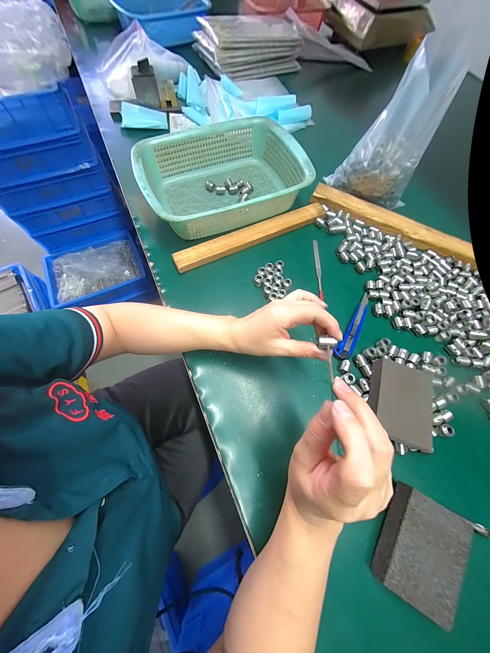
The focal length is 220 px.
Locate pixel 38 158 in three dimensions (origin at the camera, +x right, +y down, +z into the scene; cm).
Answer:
(-66.7, -54.0, 71.1)

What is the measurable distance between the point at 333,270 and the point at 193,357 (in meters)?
0.301

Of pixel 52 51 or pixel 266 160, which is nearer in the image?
pixel 266 160

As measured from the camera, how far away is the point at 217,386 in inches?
12.42

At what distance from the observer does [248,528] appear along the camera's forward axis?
252 millimetres

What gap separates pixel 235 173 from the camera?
0.480 m

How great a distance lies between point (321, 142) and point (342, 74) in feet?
0.562

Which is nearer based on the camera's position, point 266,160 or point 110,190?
point 266,160

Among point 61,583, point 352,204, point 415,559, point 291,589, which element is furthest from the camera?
point 352,204

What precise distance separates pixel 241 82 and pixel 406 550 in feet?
3.430

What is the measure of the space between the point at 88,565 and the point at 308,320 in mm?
250

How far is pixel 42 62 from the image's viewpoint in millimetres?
585

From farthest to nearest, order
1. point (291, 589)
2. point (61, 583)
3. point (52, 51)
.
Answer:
point (52, 51), point (291, 589), point (61, 583)

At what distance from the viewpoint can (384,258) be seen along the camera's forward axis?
405 mm

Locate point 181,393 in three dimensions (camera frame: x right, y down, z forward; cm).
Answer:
(-10.8, 11.5, 37.6)

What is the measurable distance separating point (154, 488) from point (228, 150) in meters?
0.592

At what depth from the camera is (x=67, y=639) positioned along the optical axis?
116mm

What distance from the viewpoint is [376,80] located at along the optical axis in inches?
27.49

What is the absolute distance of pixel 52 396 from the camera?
0.210m

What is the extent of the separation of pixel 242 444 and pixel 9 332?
0.274 meters

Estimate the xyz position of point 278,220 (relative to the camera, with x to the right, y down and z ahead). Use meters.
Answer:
(0.064, -0.204, 0.425)

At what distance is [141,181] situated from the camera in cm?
35.9

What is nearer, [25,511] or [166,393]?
[25,511]
